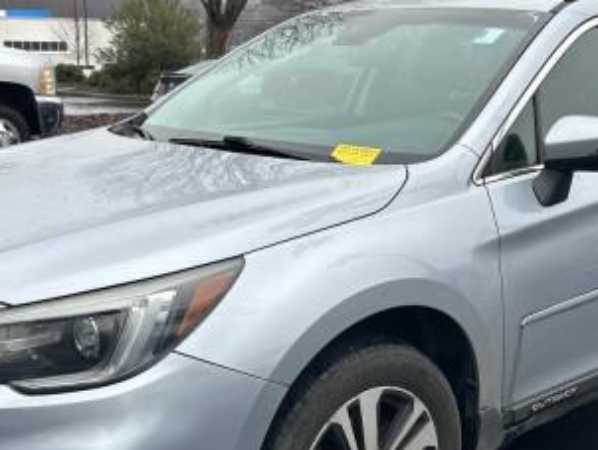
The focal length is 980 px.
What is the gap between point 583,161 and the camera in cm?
292

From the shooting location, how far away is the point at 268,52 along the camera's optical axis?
4115 millimetres

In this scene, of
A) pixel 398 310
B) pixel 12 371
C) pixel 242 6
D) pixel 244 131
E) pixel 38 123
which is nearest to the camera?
pixel 12 371

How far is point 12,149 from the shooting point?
366 cm

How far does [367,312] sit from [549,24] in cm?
138

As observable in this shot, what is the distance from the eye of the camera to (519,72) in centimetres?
316

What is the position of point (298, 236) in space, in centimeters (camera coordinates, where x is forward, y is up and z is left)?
(246, -3, 0)

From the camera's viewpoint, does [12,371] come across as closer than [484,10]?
Yes

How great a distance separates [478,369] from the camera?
2.85 m

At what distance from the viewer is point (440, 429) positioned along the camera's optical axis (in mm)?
2781

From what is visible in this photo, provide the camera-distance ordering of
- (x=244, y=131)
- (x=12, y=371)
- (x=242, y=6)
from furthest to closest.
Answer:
(x=242, y=6) > (x=244, y=131) > (x=12, y=371)

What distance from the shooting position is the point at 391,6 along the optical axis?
3962 millimetres

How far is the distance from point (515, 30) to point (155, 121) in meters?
1.41

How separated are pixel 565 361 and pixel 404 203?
909mm

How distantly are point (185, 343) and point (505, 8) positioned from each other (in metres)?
1.95

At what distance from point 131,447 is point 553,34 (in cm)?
203

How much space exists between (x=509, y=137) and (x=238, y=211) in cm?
97

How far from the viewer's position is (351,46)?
379cm

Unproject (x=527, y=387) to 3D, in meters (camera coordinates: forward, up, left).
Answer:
(3.07, -0.51, -0.72)

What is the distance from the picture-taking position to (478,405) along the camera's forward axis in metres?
2.91

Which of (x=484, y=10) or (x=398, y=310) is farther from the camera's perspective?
(x=484, y=10)

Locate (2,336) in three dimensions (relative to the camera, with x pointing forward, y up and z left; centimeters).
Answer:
(216, -24, 65)
